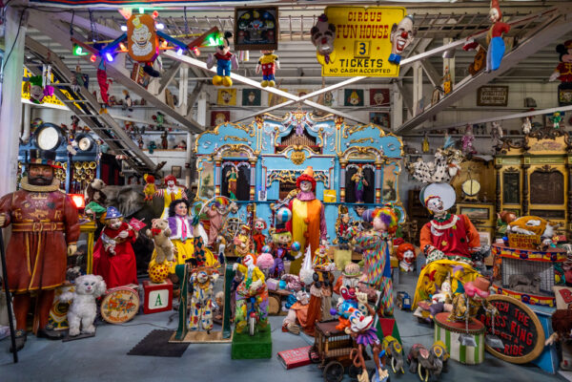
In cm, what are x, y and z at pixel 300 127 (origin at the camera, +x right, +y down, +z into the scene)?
(41, -174, 842)

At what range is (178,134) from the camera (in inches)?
466

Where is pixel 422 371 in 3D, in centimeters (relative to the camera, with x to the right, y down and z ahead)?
(128, 170, 288)

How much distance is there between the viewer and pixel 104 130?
8.17m

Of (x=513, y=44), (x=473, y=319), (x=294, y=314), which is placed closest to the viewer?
(x=473, y=319)

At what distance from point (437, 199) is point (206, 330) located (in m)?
3.53

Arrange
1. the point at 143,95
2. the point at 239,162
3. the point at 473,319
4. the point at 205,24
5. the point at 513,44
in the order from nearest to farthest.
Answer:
the point at 473,319, the point at 513,44, the point at 205,24, the point at 143,95, the point at 239,162

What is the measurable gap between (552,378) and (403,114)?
390 inches

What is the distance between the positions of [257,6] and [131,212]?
5.26 metres

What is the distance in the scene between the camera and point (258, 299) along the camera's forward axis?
3.37 m

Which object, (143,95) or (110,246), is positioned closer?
(110,246)

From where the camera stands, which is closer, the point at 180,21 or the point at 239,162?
the point at 180,21

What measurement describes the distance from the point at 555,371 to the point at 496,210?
252 inches

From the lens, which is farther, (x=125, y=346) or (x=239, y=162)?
(x=239, y=162)

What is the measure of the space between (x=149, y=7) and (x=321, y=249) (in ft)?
12.3

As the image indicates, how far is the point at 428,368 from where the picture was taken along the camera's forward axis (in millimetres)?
2818

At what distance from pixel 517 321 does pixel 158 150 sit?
36.7 feet

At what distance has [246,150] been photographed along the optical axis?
27.3ft

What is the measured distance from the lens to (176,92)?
1209cm

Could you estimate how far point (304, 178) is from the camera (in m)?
5.13

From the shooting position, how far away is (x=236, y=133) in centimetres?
838

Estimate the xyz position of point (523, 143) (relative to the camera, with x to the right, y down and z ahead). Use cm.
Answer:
(623, -124, 802)

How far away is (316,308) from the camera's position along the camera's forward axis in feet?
12.2
